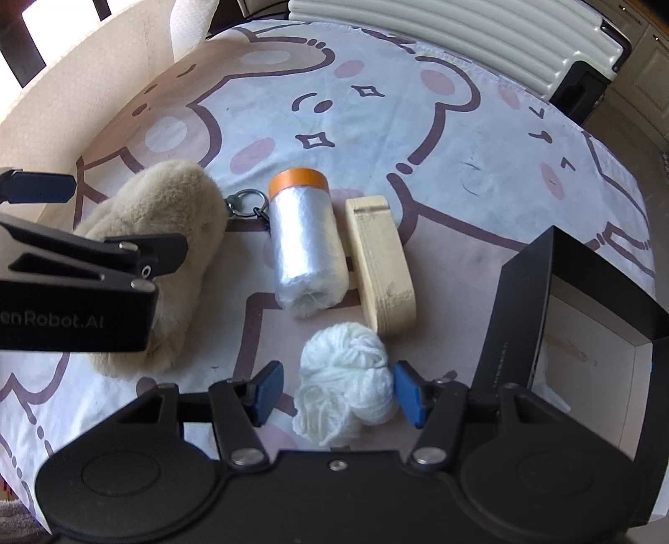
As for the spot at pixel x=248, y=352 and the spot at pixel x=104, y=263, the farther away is the spot at pixel x=248, y=352.
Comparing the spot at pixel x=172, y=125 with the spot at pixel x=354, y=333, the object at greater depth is the spot at pixel x=172, y=125.
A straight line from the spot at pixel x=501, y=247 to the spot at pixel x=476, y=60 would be 12 in long.
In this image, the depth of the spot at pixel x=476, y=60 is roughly 13 in.
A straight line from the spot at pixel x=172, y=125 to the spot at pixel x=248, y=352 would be 10 in long.
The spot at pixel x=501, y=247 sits 9 in from the camera.
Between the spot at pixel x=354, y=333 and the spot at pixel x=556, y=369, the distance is 7 in.
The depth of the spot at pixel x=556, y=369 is 8 in.
